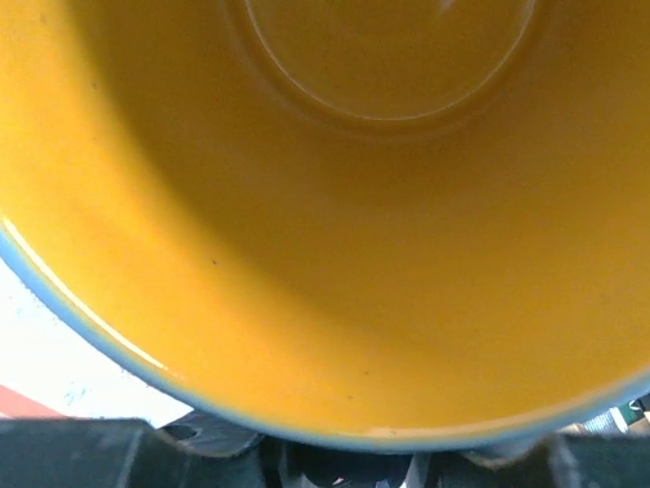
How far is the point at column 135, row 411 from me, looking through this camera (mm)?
The point at column 135, row 411 has a depth from the camera of 446mm.
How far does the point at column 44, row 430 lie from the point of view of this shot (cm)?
The distance between the lens and the point at column 44, row 430 is 3.5cm.
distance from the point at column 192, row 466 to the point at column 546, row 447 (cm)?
As the crow flies, the point at column 192, row 466 to the point at column 546, row 447 is 2.1cm.
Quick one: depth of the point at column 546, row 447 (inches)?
Along the camera's viewing axis, the point at column 546, row 447 is 1.2in out.
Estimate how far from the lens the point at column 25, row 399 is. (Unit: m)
The point at column 25, row 399 lies at roughly 0.366m from the camera.
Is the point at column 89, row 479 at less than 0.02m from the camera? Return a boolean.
False
